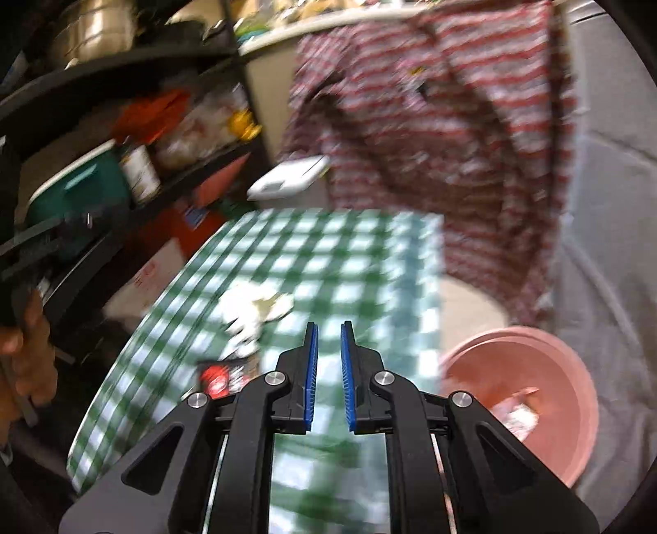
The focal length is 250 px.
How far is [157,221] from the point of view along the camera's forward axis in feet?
1.73

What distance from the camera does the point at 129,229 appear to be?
38.2 centimetres

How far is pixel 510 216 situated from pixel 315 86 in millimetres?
617

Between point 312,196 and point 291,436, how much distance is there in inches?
25.42

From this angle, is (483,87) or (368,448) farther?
(483,87)

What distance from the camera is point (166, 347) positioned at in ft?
1.02

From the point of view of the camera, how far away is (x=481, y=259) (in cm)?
60.5

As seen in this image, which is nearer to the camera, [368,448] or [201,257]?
[368,448]

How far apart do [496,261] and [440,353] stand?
1.531 feet

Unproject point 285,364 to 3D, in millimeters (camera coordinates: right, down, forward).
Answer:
(-16, 35, 88)

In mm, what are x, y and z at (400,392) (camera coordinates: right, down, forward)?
(22, 38, 69)

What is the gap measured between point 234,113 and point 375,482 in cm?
99.3

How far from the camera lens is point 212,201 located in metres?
0.70

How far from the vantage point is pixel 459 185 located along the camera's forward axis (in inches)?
21.18

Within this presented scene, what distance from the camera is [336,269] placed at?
0.38 m

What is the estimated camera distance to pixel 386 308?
0.982ft

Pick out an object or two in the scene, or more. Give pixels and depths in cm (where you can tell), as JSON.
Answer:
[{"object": "pink bin", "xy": [546, 369]}, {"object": "green-checked table", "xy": [349, 255], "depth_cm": 39.9}, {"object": "black-and-red wrapper", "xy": [221, 376], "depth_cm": 25.0}, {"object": "crumpled white tissue", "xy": [255, 306], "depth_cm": 33.0}]

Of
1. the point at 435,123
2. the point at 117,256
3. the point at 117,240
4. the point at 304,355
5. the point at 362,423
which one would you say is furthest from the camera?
the point at 435,123
